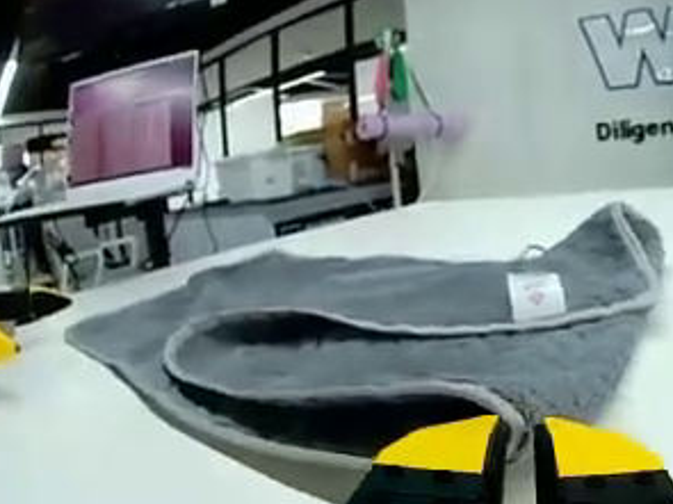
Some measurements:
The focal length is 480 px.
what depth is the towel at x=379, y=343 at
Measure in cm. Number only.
28
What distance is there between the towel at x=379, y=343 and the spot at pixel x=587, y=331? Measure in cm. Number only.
12
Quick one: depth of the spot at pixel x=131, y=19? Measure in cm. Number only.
80
